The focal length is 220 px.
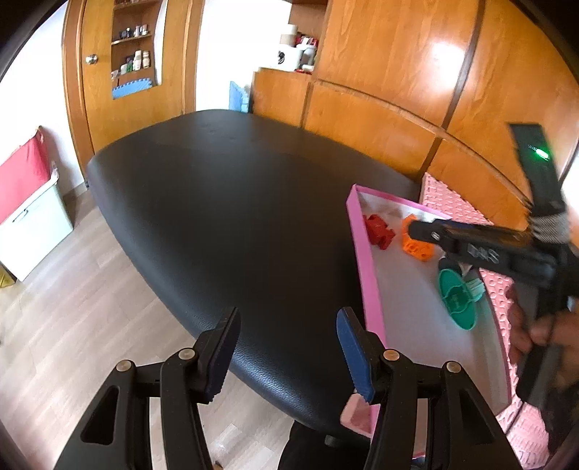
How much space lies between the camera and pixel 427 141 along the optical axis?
43.8 centimetres

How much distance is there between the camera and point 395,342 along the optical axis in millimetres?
173

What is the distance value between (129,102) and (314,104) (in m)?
1.348

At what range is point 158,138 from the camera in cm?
46.2

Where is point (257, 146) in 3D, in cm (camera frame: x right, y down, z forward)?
(-7.2, -24.2, 46.6)

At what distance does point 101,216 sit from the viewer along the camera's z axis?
0.910m

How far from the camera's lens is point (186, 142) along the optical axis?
1.484ft

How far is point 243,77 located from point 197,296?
1.186m

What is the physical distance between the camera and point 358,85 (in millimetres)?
447

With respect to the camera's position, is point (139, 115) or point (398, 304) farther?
point (139, 115)

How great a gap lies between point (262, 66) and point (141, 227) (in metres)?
0.764

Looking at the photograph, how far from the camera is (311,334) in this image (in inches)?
7.93

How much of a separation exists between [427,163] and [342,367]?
0.550m

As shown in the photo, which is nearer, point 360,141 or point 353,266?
point 353,266

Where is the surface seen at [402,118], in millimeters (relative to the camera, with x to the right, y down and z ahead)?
(293, -343, 441)

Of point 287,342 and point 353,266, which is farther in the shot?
point 353,266

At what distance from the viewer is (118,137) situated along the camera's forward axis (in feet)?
3.454

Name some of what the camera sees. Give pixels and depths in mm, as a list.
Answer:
- tray (369, 268): 190 mm
